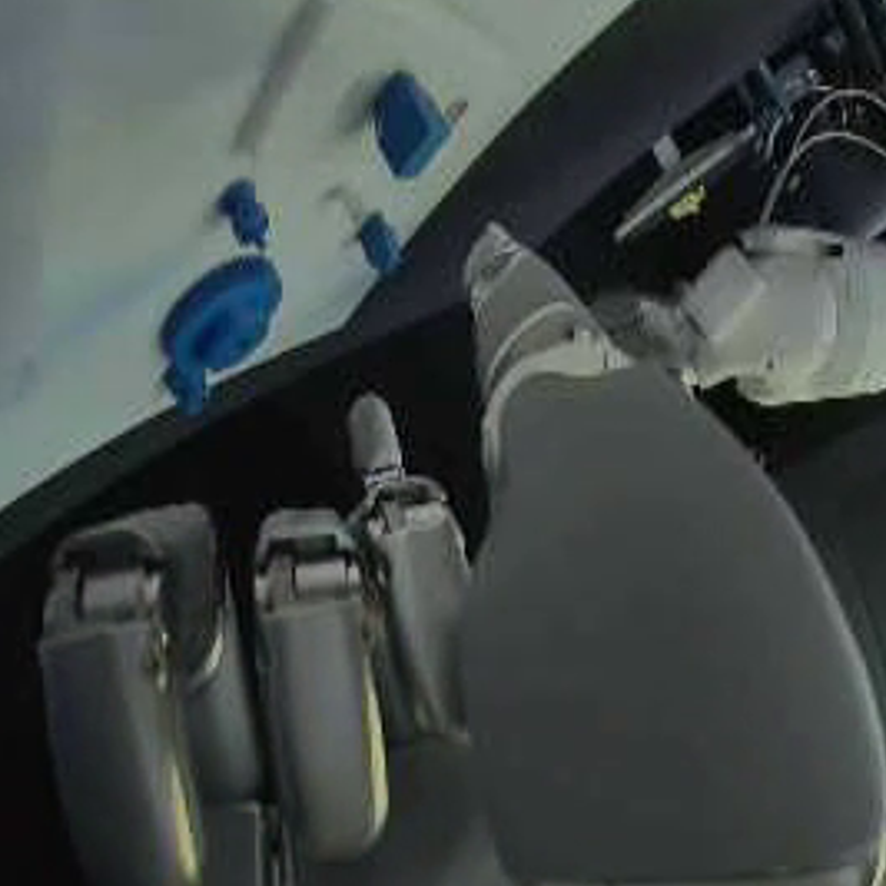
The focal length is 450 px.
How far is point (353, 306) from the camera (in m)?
0.34
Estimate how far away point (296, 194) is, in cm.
16.2
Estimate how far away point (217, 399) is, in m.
0.29
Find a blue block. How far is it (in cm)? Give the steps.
Position in the image: (406, 121)
Edge pixels: (379, 151), (431, 99)
Size in the image = sqrt((431 - 379)^2 + (151 - 99)^2) = 74 px
Physical size ≈ 2.3 cm
Distance from the camera = focal length * physical size / size in the image = 450 * 2.3 / 74 = 14.0 cm
